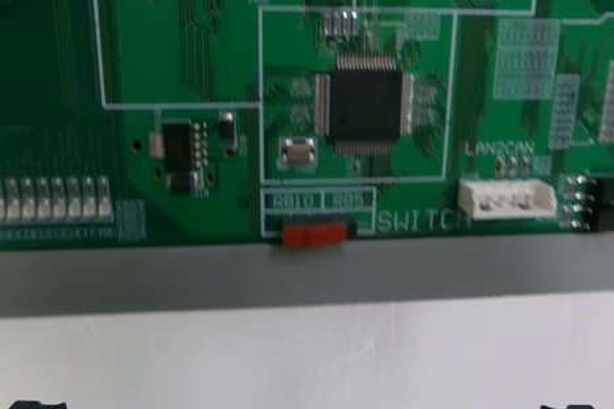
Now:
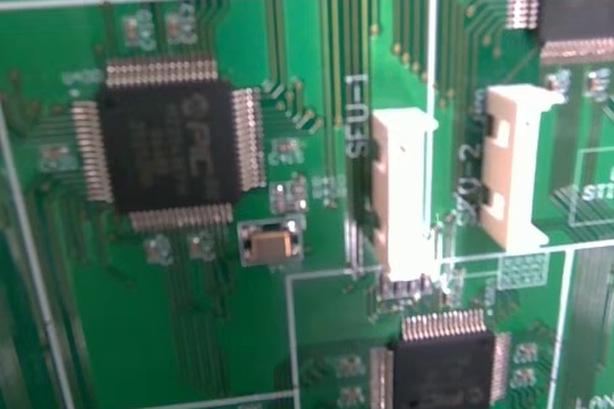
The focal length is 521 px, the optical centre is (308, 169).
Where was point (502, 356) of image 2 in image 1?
[408, 94]
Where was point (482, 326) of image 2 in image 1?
[393, 65]
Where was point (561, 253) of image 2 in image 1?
[449, 16]
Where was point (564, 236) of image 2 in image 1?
[450, 2]
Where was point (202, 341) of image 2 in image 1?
[199, 52]
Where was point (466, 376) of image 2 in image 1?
[382, 103]
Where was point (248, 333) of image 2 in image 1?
[230, 50]
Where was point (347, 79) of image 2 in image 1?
out of view
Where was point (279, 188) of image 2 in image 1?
out of view
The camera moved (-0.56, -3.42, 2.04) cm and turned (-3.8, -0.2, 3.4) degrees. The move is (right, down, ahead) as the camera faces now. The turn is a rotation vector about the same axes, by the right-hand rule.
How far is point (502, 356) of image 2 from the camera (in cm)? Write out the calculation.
Same point in image 1: (408, 94)
Lens distortion: small
Corrected for the turn = (408, 94) rotated by (3.8, 0.2, -3.4) degrees = (405, 52)
Disparity in y = 52 - 356 = -304 px
Pixels from centre = 52 - 169 = -117 px
Depth = (focal length × move down - pixels from centre × move ahead) / disparity = (521 × (-3.42) - (-117) × 2.04) / (-304) = (-1781.82 - (-238.68)) / (-304) = -1543.14 / (-304) = 5.1 cm
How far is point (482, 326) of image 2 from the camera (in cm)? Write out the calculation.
Same point in image 1: (393, 65)
Lens distortion: small
Corrected for the turn = (393, 65) rotated by (3.8, 0.2, -3.4) degrees = (389, 23)
Disparity in y = 23 - 326 = -303 px
Pixels from centre = 23 - 169 = -146 px
Depth = (focal length × move down - pixels from centre × move ahead) / disparity = (521 × (-3.42) - (-146) × 2.04) / (-303) = (-1781.82 - (-297.84)) / (-303) = -1483.98 / (-303) = 4.9 cm
